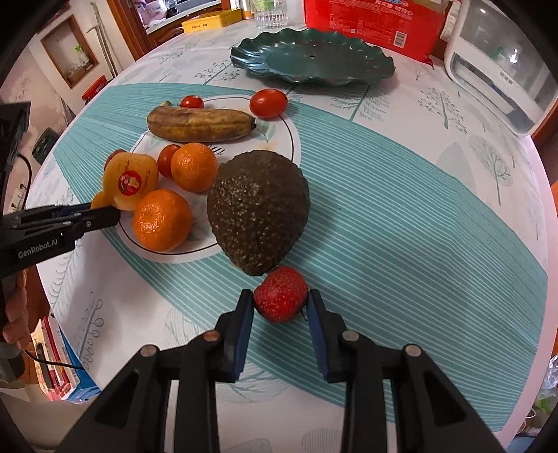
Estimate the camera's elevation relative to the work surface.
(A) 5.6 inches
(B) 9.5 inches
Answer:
(A)
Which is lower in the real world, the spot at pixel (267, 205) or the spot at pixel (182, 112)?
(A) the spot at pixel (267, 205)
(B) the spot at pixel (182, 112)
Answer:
(B)
